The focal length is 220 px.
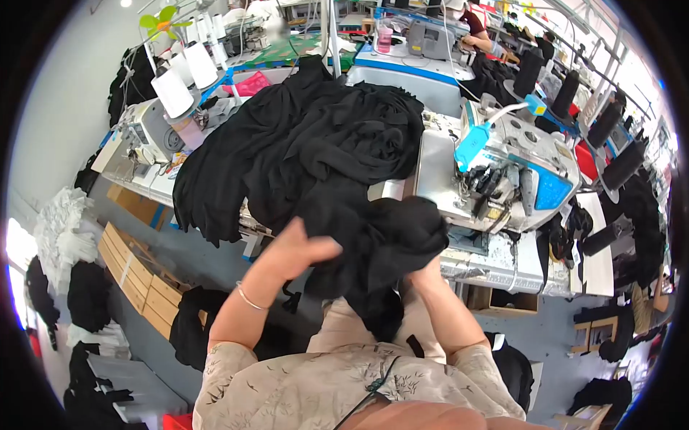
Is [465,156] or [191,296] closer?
[465,156]

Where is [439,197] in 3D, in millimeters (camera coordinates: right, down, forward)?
(183, -33, 399)

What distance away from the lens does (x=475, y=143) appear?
0.280 meters

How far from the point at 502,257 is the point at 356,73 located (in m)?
0.943

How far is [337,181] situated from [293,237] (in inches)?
9.19

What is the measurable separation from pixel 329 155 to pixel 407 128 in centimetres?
25.1

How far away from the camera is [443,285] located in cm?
28.6

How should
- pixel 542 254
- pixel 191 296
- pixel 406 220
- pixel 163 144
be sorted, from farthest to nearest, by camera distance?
pixel 191 296 > pixel 163 144 > pixel 542 254 > pixel 406 220

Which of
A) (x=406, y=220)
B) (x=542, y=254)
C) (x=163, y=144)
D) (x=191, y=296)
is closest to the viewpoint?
(x=406, y=220)

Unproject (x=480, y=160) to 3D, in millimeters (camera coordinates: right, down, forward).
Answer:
(237, -96, 328)

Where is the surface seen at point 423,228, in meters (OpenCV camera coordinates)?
(0.102, 0.017, 0.273)

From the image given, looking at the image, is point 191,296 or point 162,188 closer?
point 162,188

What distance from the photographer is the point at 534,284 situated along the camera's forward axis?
1.279 feet

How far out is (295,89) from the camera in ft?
2.088

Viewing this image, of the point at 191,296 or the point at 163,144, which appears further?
the point at 191,296

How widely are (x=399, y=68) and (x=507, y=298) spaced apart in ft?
4.276

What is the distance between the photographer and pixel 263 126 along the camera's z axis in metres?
0.574

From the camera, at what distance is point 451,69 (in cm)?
81.4

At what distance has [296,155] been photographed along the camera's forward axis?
1.679 feet

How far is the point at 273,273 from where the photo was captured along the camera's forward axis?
276mm

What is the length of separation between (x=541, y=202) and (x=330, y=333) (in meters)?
0.596

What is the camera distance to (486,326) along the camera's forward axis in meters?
1.027

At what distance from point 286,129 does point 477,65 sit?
1.030 meters
